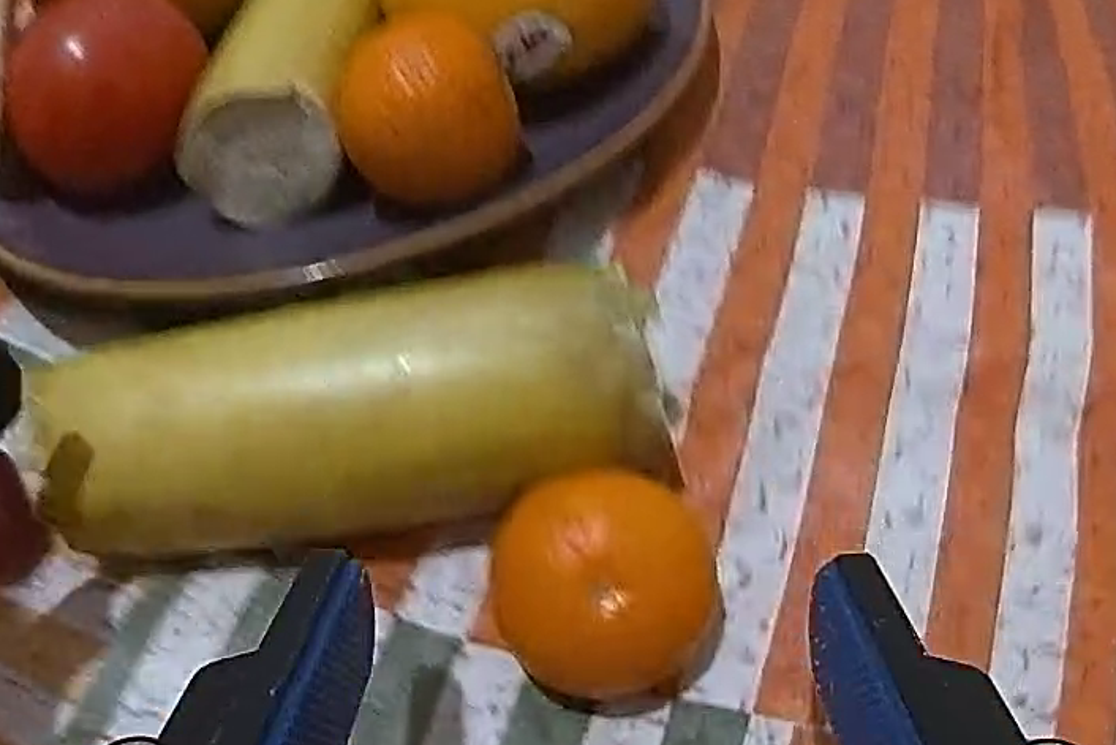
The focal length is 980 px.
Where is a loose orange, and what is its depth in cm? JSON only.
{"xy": [604, 582], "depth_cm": 13.3}
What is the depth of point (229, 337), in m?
0.150
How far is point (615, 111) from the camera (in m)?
0.199
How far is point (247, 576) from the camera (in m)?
0.155
